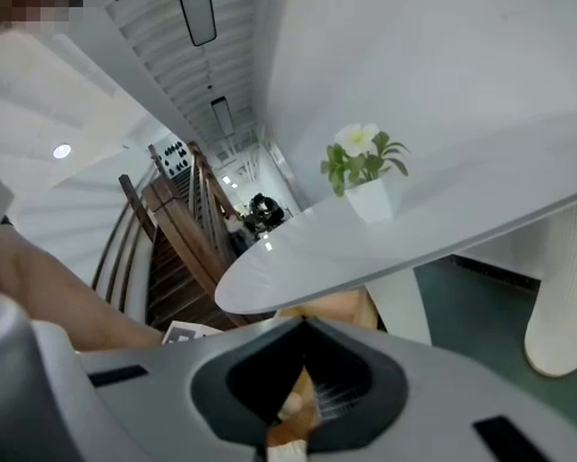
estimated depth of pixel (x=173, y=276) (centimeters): 203
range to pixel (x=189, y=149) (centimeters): 269
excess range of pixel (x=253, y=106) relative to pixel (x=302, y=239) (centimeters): 245
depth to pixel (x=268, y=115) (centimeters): 249
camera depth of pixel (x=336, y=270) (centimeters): 21
